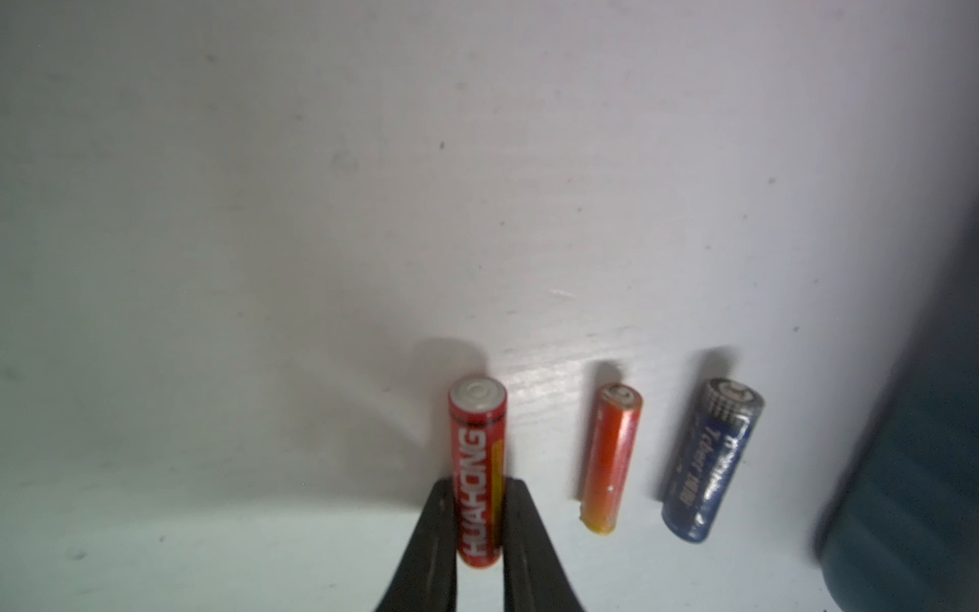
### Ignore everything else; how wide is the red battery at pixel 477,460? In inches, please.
0.5

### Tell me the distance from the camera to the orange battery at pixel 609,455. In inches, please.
3.6

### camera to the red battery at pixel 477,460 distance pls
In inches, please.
3.0

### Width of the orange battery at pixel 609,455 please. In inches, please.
0.4

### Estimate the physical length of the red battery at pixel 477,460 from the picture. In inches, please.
1.9

